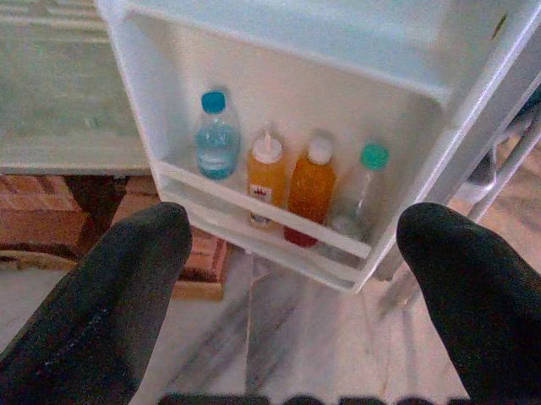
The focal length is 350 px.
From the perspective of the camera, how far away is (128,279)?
0.066 meters

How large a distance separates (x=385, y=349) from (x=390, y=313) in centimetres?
8.4

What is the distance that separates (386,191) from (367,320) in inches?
18.93

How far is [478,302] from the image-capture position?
70mm

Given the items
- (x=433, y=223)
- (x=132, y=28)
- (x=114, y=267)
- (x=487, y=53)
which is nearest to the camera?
(x=114, y=267)

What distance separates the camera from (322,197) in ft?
1.371

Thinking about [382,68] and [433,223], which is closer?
[433,223]

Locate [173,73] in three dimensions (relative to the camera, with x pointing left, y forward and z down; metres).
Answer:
(0.115, 0.399, -0.153)

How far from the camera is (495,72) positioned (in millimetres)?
212

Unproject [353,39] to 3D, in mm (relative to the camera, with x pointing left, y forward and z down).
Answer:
(-62, 260, -126)

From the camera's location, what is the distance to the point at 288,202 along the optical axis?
465 mm

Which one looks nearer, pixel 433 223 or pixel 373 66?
pixel 433 223

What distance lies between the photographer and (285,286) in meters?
0.812

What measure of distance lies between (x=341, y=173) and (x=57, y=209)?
2.357 ft

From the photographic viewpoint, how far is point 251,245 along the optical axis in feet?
1.649

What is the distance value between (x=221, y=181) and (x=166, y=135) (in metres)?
0.092

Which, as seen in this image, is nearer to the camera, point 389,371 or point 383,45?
point 383,45

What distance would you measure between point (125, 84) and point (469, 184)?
19.82 inches

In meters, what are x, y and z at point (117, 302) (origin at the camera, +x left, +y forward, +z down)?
(0.028, 0.063, 0.018)

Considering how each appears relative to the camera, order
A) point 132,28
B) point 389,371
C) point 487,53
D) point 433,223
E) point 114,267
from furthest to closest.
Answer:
1. point 389,371
2. point 132,28
3. point 487,53
4. point 433,223
5. point 114,267

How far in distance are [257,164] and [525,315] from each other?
14.69 inches

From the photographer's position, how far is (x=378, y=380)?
70.6 centimetres

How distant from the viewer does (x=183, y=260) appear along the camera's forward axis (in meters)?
0.103
